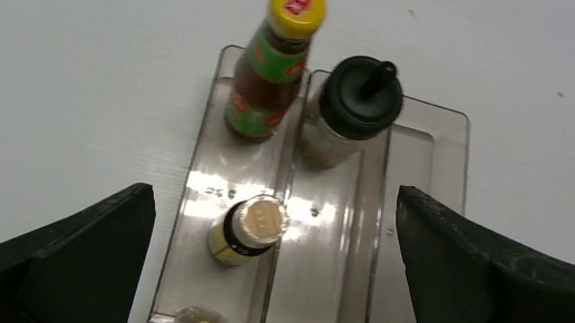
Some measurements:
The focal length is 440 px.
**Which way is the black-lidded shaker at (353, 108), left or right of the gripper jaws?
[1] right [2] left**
1

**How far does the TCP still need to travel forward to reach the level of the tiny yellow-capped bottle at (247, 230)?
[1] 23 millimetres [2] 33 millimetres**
2

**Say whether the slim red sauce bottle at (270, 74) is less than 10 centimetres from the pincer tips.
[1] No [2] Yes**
1

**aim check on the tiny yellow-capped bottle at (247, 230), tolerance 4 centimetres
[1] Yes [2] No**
2

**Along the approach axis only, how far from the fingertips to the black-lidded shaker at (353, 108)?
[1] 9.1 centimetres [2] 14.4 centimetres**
2

